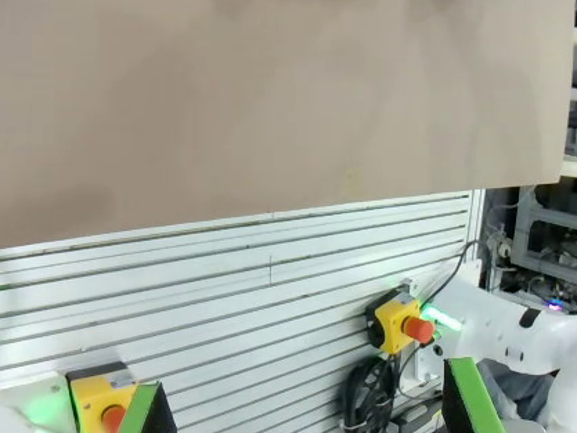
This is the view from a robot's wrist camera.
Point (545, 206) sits 260.2 centimeters from the camera.
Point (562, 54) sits 81.5 centimeters from the camera.
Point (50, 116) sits 33.5 centimeters from the camera.
